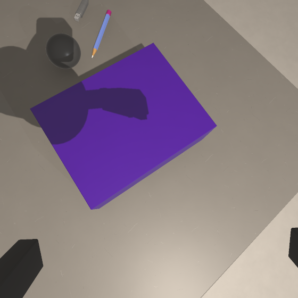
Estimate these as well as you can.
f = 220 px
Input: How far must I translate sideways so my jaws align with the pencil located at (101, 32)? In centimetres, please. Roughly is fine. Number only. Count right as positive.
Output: -10
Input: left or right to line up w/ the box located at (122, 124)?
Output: left
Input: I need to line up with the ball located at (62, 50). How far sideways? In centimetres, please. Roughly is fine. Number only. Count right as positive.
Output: -15
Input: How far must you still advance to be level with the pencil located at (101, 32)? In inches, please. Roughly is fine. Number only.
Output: 15
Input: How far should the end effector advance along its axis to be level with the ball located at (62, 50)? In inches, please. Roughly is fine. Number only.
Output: 12
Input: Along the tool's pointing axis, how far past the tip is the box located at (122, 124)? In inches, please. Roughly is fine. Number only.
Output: 9
